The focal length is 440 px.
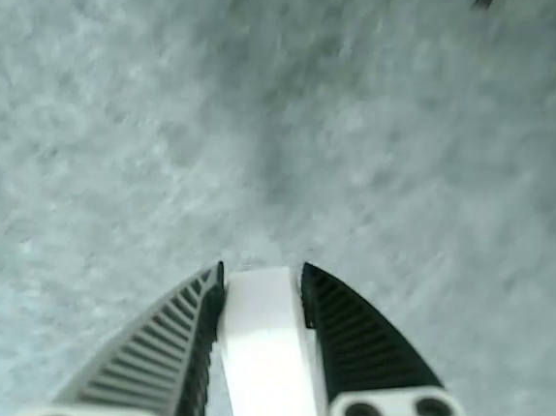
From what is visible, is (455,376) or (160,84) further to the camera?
(455,376)

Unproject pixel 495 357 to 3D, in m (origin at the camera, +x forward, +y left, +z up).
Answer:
(0.217, -0.108, -0.074)

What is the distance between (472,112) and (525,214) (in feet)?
0.17

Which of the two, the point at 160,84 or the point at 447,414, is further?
the point at 160,84

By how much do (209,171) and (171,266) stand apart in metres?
0.05

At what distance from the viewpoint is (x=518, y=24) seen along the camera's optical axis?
0.17 metres

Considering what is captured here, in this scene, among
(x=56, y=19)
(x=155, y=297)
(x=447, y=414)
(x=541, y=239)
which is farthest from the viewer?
(x=155, y=297)

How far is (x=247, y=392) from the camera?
11.7 cm

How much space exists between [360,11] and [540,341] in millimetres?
175

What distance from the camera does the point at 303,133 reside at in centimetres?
18.3

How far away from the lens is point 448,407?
0.247 ft

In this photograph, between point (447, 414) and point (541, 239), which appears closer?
point (447, 414)

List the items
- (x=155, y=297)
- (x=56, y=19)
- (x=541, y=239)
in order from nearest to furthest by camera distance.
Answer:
1. (x=56, y=19)
2. (x=541, y=239)
3. (x=155, y=297)

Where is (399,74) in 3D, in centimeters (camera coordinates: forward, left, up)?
(17.3, -4.8, 5.3)

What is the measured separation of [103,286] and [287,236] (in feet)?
0.31

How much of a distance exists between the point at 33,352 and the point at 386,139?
0.21m

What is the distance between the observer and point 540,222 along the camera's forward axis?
0.629 ft

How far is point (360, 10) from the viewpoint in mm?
165

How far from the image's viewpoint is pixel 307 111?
0.590ft

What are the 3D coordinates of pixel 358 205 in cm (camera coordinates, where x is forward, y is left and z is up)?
(19.4, -3.6, 0.1)

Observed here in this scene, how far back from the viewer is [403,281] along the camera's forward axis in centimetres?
20.6

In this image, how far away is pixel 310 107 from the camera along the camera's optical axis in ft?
0.59

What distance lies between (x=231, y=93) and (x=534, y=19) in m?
0.12
